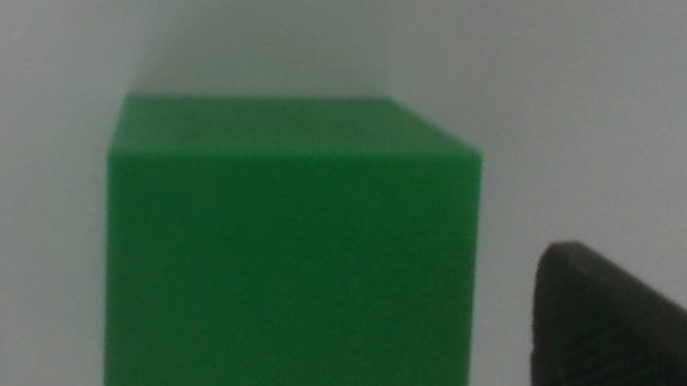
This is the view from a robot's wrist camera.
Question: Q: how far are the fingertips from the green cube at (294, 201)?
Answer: The green cube at (294, 201) sits 2.3 cm from the gripper's fingertips.

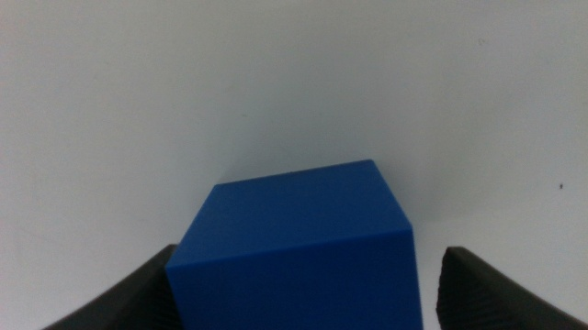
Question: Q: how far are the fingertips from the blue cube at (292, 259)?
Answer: The blue cube at (292, 259) sits 3.1 cm from the gripper's fingertips.

